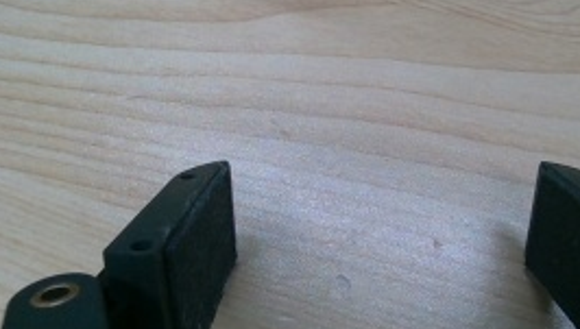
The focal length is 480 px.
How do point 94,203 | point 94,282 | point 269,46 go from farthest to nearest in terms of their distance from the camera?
point 269,46 → point 94,203 → point 94,282

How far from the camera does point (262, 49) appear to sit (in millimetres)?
143

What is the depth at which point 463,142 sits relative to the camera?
12.2cm

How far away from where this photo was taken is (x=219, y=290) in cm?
9.1

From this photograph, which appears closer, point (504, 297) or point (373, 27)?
point (504, 297)

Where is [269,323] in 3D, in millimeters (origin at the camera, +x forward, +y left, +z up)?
(104, 4, -35)

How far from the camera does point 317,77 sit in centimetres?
13.6

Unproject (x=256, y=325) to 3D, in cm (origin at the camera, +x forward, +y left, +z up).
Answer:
(10.4, 0.7, -3.5)

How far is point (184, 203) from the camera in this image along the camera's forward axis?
0.08 metres

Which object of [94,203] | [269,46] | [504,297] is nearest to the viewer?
[504,297]

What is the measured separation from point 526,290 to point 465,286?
0.01 metres

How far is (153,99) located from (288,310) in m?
0.07

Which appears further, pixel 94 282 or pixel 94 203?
pixel 94 203

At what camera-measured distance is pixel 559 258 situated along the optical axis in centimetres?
7.9

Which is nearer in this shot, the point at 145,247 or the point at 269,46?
the point at 145,247

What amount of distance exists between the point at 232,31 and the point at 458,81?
0.227 feet

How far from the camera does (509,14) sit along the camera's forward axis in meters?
0.14

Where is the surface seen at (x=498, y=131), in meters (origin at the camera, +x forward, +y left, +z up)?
(0.123, -0.056, 0.009)

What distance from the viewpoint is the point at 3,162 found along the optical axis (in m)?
0.13

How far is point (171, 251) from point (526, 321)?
0.08 metres

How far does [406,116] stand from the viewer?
128 mm

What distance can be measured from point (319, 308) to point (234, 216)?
3.1cm
